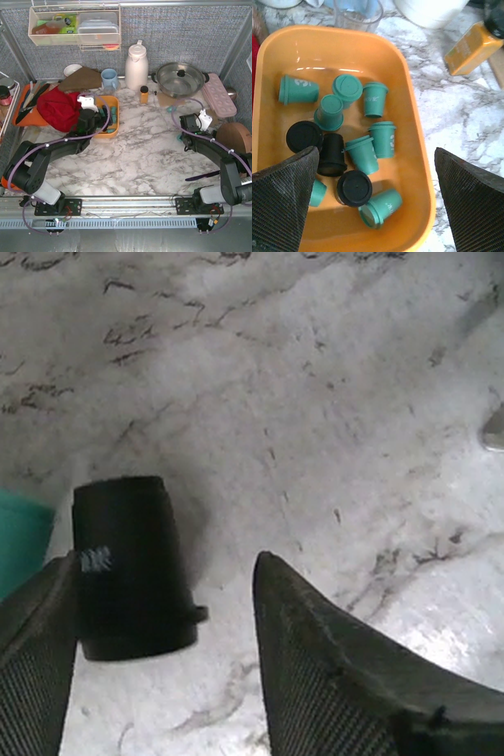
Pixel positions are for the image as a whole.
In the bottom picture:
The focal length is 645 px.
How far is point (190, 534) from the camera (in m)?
0.183
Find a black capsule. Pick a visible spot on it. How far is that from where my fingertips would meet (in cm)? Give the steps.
Where the fingertips would meet: pixel (152, 573), depth ~ 14.9 cm
Black capsule: pixel (131, 567), depth ~ 15.7 cm
Ahead = object depth - fingertip depth = 15.7 - 14.9 = 0.8 cm
Right of the fingertips ~ -0.5 cm
Down from the fingertips ~ -0.1 cm
Straight-line distance = sqrt(ahead**2 + right**2 + down**2) = sqrt(0.8**2 + (-0.5)**2 + (-0.1)**2) = 0.9 cm
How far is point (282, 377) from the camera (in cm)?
17.9
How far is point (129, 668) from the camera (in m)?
0.187
